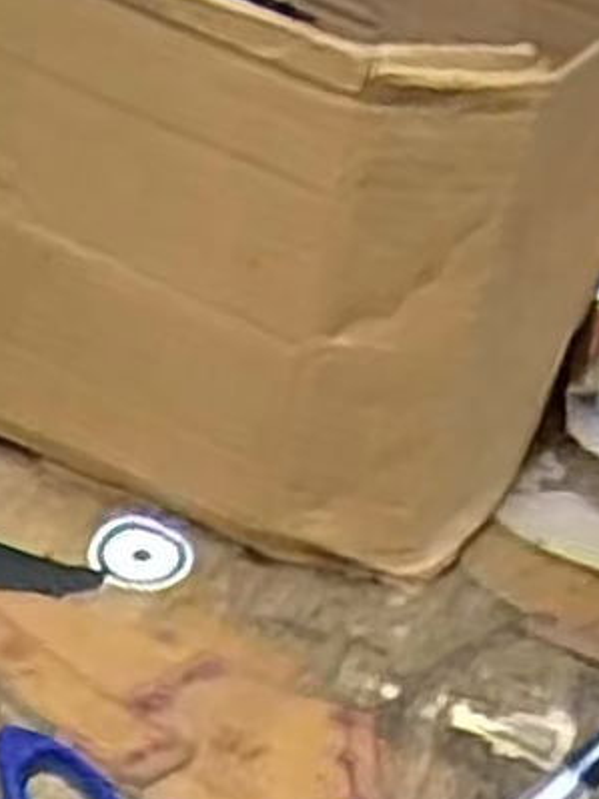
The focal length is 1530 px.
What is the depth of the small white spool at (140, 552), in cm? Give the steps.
Edge pixels: (86, 552), (195, 552)
True span ≈ 4.2 cm
Span in pixels = 195 − 86 = 109 px
Depth = focal length × true span / span in pixels = 1530 × 4.2 / 109 = 59.0 cm
